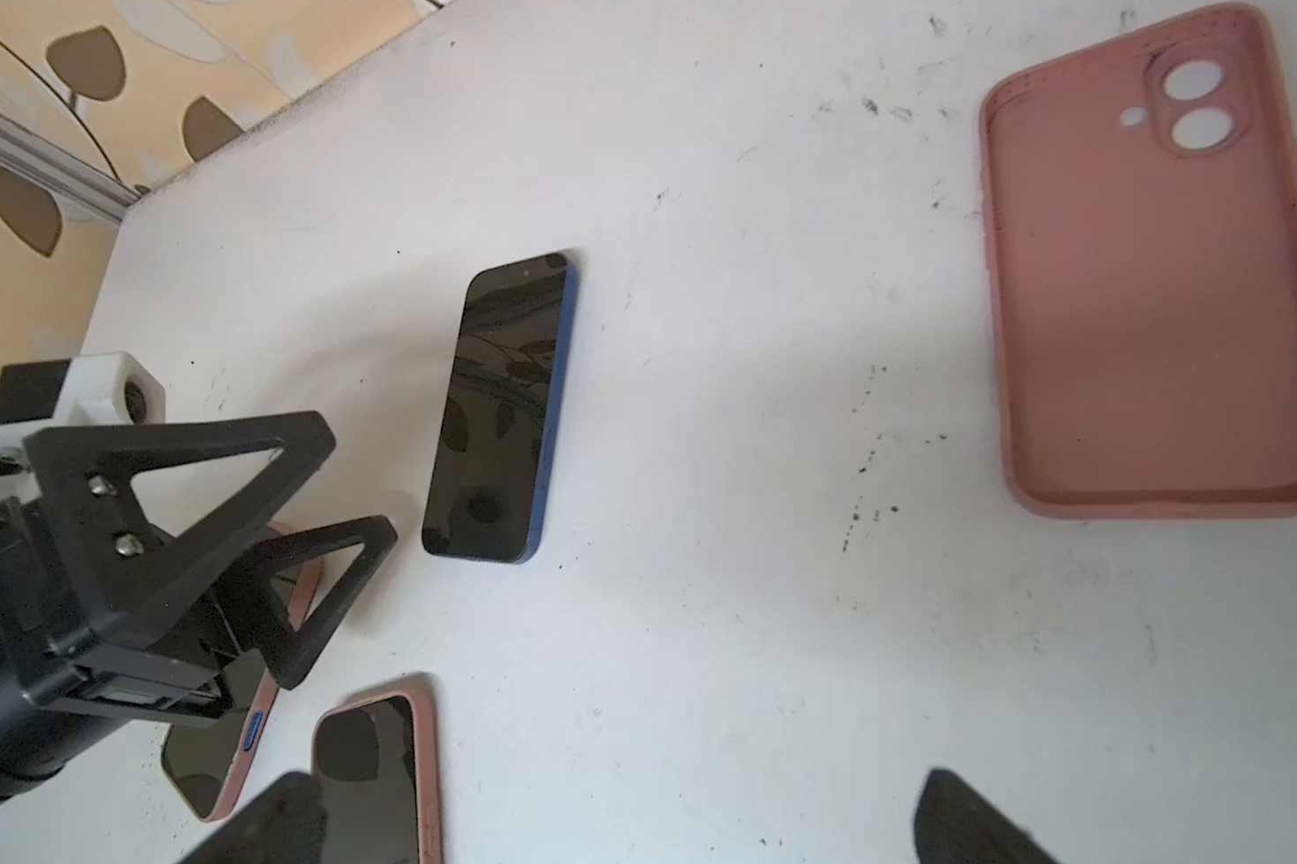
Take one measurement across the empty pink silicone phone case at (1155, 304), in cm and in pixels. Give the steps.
True size ≈ 15.5 cm
Edges: (1110, 40), (1193, 518)
Apparent size = √((1193 - 1110)² + (518 - 40)²) = 485 px
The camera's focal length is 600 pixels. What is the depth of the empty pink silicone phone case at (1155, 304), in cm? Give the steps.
Distance = focal length · true size / apparent size = 600 · 15.5 / 485 = 19.2 cm
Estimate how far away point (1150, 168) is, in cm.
18.8
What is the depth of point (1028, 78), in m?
0.216
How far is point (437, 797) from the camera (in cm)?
26.5
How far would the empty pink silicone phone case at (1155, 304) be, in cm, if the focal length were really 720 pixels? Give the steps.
Distance = focal length · true size / apparent size = 720 · 15.5 / 485 = 23.0 cm
